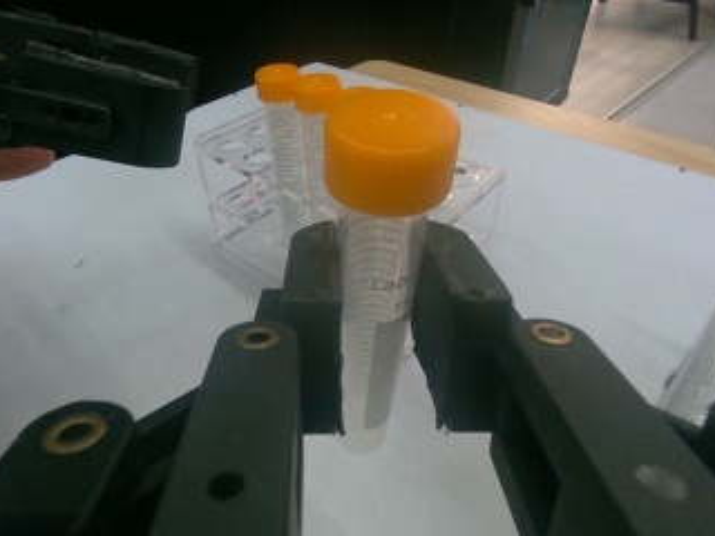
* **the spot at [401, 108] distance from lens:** 70 millimeters.
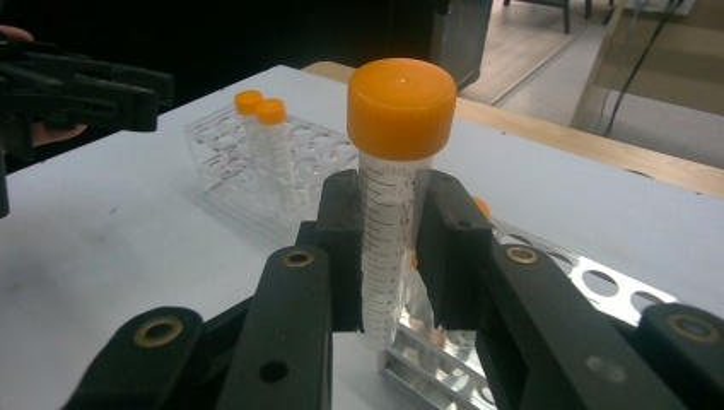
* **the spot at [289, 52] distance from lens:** 1129 millimeters.
